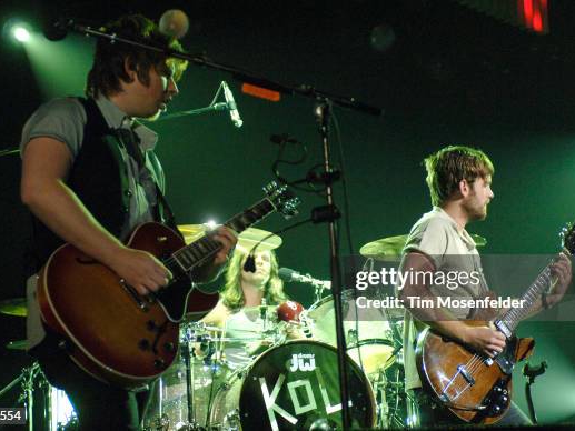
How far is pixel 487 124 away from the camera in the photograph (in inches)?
318

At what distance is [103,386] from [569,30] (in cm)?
688

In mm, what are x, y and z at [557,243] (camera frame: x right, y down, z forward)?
(3208, 337, 8010)

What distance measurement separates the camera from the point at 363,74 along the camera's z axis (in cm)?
796

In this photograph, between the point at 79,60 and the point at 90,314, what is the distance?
559 centimetres

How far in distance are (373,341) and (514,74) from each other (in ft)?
12.7

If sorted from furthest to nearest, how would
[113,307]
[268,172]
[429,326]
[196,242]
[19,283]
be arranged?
[268,172] > [19,283] > [429,326] > [196,242] > [113,307]

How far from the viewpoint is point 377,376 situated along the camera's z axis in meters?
6.44

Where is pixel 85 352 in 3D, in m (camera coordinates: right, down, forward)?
(-0.68, 0.46, 2.25)

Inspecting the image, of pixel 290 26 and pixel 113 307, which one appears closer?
pixel 113 307

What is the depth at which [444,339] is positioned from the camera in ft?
11.9

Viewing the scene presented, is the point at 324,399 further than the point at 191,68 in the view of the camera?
No

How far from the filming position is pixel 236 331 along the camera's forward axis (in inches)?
246

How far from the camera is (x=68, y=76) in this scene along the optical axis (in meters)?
7.24

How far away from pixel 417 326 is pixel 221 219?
444 centimetres

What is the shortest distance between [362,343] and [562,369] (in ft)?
10.8

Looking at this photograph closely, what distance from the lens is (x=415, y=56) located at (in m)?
7.93

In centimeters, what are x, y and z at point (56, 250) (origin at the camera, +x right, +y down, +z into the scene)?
(-82, 12, 239)

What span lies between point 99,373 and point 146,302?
1.08ft

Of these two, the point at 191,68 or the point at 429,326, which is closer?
the point at 429,326

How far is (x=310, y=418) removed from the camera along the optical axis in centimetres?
525

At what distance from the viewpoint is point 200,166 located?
25.9ft

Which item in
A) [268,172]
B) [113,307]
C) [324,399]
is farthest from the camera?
[268,172]
